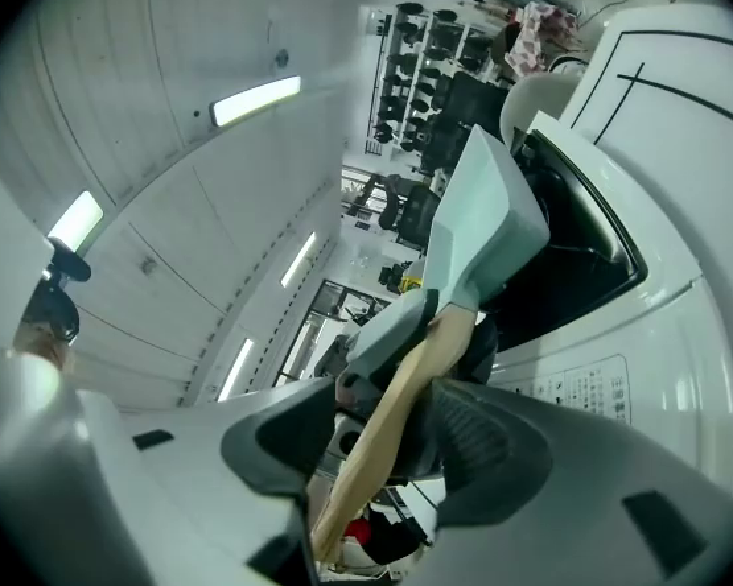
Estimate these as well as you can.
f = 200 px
Operator: Is the camera more than 2 m away from the spot at pixel (296,178)? Answer yes or no.
Robot: yes
Operator: From where the camera is, is the spot at pixel (349,265) the more distant one compared to the spot at pixel (252,308)? Answer yes or no.
Robot: yes
Operator: Could you estimate how far the spot at pixel (264,203) is from the camera in meters? Round it. Number only.
Robot: 2.4
Operator: Depth reading at the spot at pixel (287,360) in meters? Round it. Number only.
Robot: 3.9
